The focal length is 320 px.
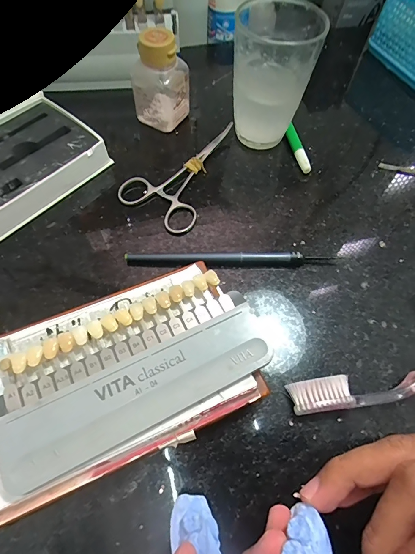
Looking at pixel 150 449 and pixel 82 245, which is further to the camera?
pixel 82 245

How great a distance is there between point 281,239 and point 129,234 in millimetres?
119

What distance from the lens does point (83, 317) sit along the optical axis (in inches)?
7.72

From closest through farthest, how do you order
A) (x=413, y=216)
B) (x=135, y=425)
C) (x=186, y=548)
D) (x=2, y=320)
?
1. (x=186, y=548)
2. (x=135, y=425)
3. (x=2, y=320)
4. (x=413, y=216)

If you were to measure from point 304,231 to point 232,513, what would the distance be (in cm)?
19.3

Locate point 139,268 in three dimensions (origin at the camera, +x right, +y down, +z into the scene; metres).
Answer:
(-0.050, -0.006, 0.239)

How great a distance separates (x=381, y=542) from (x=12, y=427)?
0.17m

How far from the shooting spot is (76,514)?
0.549ft

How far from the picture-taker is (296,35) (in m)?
0.25

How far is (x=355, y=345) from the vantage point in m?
0.21

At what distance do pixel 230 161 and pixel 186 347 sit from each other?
183 millimetres

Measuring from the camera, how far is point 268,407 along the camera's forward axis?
195 mm

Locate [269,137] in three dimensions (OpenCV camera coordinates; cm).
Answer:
(5.5, -12.3, 28.6)

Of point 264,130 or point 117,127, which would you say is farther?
point 117,127

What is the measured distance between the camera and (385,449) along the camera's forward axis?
0.14 m

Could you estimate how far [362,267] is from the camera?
0.799 ft

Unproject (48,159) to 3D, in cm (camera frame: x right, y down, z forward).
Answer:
(-12.5, -9.3, 25.5)

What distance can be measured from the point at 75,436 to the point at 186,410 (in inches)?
2.20

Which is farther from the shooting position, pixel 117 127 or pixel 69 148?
pixel 117 127

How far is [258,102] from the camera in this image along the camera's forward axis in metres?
0.26

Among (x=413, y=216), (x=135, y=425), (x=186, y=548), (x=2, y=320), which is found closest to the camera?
(x=186, y=548)

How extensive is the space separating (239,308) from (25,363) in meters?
0.12

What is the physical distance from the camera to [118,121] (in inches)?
12.30
